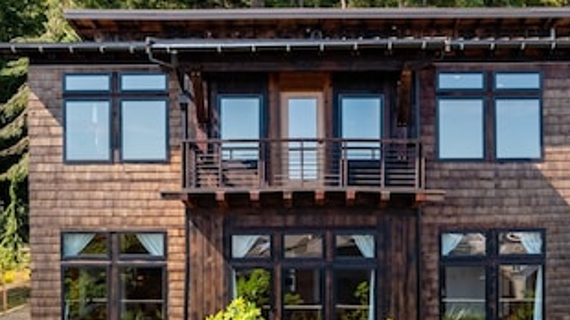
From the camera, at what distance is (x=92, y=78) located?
42.3ft

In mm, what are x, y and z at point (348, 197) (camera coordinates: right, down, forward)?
(1229, 738, 11580)

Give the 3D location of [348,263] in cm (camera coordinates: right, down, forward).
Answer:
(130, 213, 1219)

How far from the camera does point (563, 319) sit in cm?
1215

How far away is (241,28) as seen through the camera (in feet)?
46.1

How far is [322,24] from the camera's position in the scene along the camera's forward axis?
13779mm

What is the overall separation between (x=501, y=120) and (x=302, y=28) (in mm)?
4813

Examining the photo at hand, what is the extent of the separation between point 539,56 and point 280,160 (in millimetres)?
5730

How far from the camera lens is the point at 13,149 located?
27.7m

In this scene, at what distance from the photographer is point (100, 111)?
12840mm

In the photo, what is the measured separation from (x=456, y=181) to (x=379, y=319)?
3.27 m

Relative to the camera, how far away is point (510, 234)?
12364mm

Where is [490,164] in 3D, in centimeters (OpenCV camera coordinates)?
(426, 11, 1247)

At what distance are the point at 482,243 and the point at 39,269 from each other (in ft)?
30.4

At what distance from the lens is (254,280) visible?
12.3 m

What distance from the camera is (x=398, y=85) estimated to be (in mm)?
12528

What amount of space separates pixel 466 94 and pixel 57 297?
9.47 m

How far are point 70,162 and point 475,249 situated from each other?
8609 millimetres
